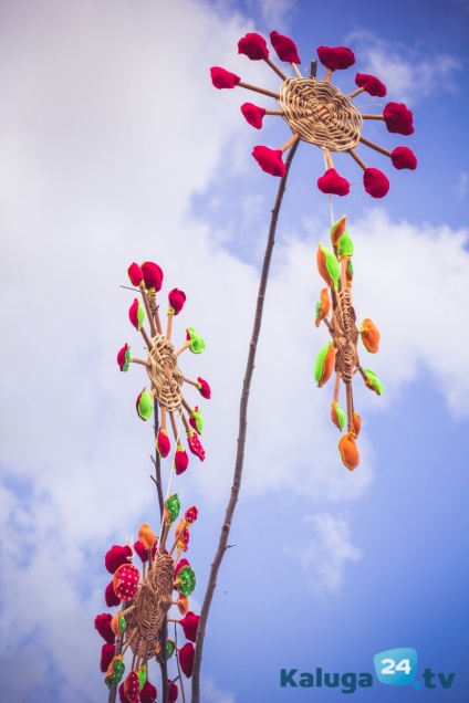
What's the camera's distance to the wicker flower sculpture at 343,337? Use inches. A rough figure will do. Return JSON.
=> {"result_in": 134}
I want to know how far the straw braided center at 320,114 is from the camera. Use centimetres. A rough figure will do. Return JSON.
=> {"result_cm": 339}
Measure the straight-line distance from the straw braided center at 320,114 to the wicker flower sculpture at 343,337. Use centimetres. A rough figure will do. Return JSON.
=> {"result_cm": 68}
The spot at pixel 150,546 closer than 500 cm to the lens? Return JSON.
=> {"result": true}
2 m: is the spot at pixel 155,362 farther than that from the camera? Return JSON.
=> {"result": true}
